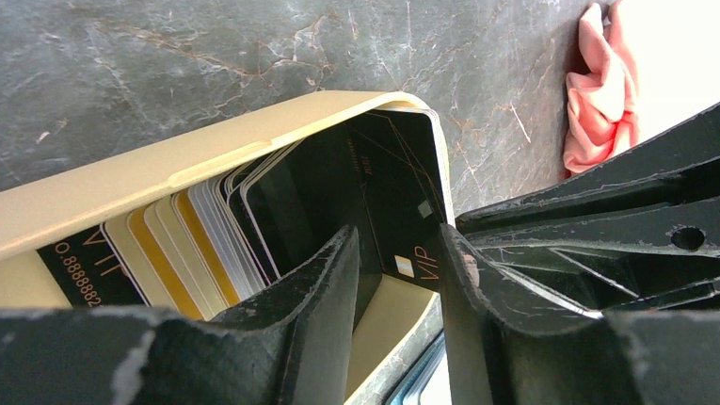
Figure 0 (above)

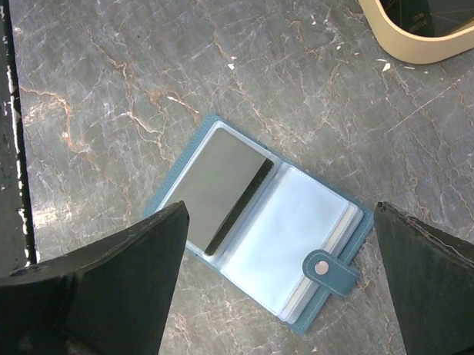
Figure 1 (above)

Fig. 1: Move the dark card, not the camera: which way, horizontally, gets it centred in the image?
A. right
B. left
B.
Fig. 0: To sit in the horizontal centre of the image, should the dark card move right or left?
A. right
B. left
A.
